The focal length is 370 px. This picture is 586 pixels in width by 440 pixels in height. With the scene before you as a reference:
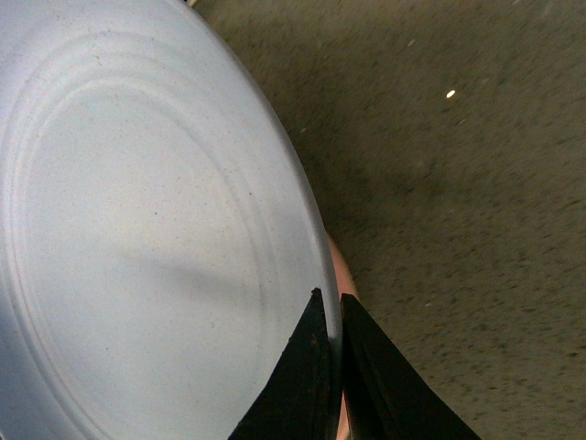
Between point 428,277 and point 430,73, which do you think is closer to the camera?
point 428,277

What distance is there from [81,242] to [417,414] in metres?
0.15

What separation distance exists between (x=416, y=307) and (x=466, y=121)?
4.63 inches

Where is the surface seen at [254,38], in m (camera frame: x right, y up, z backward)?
(-0.031, 0.148, -0.290)

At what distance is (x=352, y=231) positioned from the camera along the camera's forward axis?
0.761 feet

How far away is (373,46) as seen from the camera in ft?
0.83

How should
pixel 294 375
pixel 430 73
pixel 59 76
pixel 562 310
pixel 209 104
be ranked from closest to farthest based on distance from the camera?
pixel 294 375 < pixel 209 104 < pixel 59 76 < pixel 562 310 < pixel 430 73

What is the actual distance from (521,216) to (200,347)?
0.598ft

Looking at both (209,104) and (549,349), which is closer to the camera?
(209,104)

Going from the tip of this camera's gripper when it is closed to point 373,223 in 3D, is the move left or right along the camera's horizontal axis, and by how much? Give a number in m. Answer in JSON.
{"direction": "right", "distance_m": 0.042}

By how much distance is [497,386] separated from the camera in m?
0.20

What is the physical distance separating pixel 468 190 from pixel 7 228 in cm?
25.2

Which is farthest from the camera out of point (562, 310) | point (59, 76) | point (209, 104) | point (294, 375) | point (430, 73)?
point (430, 73)

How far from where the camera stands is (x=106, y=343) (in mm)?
159

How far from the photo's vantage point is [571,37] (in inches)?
8.31

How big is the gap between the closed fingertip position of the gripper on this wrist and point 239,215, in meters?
0.04

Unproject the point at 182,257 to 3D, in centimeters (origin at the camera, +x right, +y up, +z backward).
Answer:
(-4.0, -1.2, -13.1)

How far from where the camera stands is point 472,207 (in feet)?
0.70

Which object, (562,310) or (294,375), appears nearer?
(294,375)

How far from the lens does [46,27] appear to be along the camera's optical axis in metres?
0.14

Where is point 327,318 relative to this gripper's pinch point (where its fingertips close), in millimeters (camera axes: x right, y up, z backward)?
(0, 0, 14)

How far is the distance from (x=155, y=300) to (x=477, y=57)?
0.766 feet

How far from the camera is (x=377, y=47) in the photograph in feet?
0.83

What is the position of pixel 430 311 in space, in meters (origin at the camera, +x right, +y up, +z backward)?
(0.080, -0.050, -0.210)

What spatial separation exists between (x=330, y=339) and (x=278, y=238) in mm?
38

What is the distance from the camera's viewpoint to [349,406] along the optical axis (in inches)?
2.92

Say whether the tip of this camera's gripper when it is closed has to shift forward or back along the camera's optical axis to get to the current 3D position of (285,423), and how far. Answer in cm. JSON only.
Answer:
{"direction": "back", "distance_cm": 4.1}
